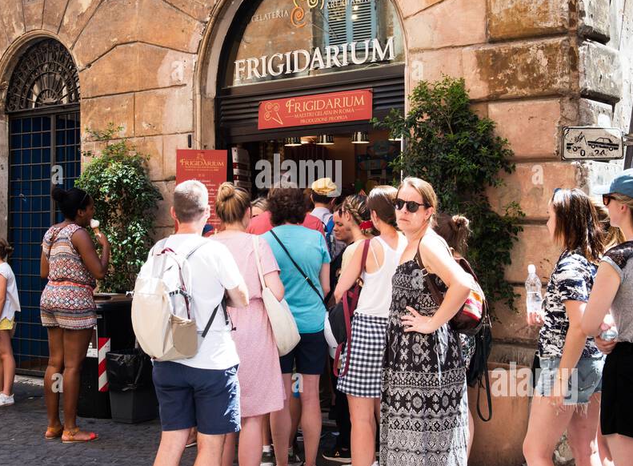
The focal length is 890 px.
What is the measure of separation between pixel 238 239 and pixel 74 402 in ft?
9.05

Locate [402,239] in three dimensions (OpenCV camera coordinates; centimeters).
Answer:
(53, 4, 551)

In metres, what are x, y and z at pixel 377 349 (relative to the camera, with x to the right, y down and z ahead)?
(0.37, 0.72, 5.51)

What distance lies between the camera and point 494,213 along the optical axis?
6.90 m

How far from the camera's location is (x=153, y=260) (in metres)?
4.68

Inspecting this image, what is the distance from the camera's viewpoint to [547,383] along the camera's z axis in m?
4.37

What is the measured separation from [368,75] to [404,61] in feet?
1.29

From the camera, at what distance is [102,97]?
9.86 m

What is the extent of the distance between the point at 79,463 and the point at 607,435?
4187 mm

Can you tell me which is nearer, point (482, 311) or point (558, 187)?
point (482, 311)

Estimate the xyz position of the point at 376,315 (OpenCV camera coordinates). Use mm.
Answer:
(367, 501, 5479)

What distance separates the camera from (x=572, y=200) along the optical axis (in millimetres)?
4619

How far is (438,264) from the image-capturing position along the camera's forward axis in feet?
14.1

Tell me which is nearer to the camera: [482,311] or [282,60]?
[482,311]

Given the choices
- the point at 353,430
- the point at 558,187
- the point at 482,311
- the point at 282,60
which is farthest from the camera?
the point at 282,60

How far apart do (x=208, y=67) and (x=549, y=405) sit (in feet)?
19.2

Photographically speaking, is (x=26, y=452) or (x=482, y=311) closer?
(x=482, y=311)

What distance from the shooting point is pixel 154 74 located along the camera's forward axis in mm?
9392

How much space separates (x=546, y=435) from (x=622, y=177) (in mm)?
1289

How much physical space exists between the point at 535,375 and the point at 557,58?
2924 mm

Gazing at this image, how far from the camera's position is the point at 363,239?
20.0ft

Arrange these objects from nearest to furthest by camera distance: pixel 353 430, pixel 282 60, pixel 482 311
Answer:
pixel 482 311
pixel 353 430
pixel 282 60

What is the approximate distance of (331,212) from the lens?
8.10 m
